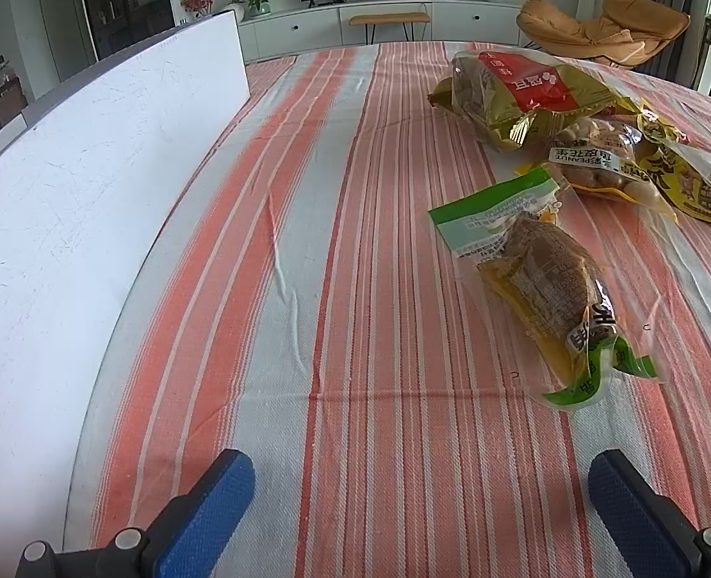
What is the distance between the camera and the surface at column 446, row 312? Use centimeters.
14.4 centimeters

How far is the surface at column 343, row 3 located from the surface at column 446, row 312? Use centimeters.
276.5 centimeters

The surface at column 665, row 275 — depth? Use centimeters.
14.3 centimeters

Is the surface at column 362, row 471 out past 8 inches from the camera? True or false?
false

